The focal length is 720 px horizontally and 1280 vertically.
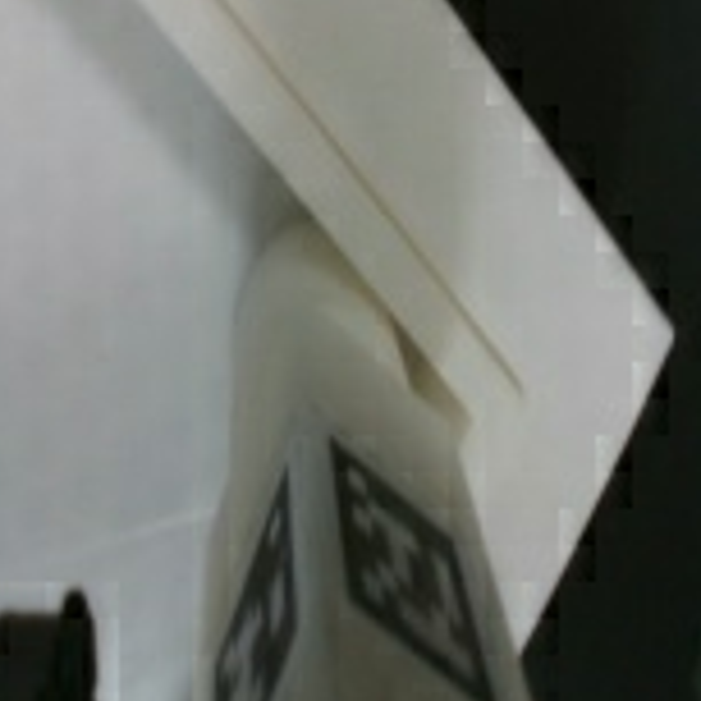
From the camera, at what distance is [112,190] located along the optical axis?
0.455 feet

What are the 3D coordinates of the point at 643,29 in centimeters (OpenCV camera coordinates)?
(6.0, -3.7, 14.8)

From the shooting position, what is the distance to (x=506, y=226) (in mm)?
124

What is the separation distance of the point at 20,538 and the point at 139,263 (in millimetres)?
43

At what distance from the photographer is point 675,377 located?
0.17 metres

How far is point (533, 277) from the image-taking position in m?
0.13

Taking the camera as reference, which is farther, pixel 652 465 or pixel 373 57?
pixel 652 465

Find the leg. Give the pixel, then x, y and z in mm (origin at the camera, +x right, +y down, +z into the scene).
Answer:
[368, 556], at (2, 13, 84)

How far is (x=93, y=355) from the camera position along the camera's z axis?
0.477 feet

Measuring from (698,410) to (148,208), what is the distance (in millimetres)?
126

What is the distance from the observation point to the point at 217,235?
5.66 inches

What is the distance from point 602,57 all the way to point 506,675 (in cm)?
8.8

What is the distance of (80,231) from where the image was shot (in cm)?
14.0

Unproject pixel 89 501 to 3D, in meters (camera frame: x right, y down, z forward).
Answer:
(-0.055, 0.018, 0.153)

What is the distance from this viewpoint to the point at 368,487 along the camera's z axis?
0.09 m

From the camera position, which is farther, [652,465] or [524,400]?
[652,465]
